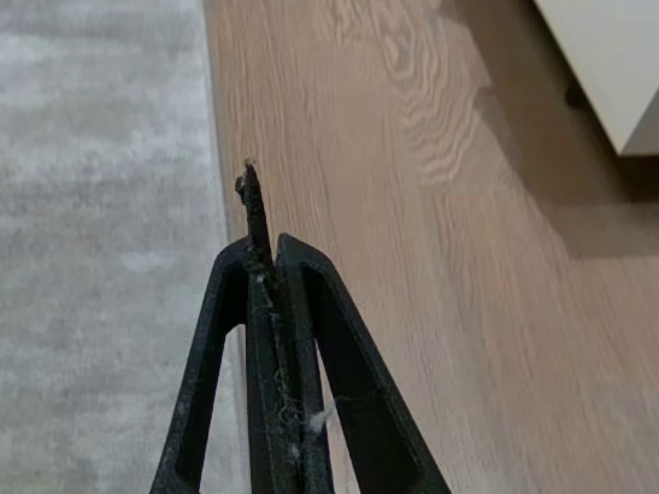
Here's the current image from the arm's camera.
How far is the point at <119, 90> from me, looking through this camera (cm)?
112.5 cm
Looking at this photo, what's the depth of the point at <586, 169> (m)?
1.143 m
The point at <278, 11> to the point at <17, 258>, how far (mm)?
624 mm
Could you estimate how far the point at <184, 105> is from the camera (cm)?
112.2 cm
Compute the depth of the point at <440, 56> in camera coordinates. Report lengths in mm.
1270 mm
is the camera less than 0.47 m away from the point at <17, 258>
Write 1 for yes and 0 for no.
0
